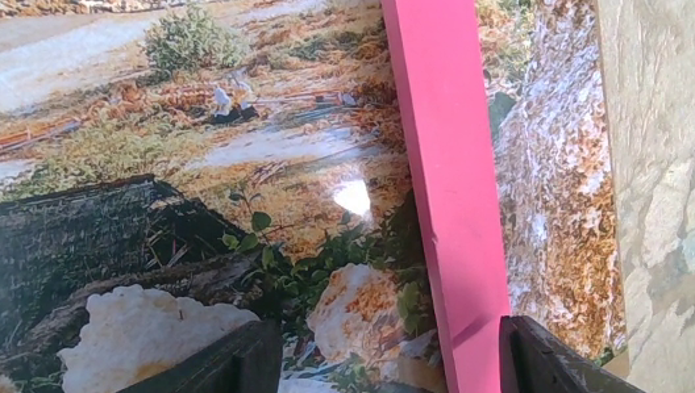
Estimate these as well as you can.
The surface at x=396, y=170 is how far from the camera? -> Around 15.2 centimetres.
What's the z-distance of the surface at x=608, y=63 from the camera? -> Somewhere near 18.5 centimetres.
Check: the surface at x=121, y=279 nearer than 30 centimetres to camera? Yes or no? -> Yes
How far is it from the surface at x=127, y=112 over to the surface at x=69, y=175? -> That's roughly 1.8 centimetres.
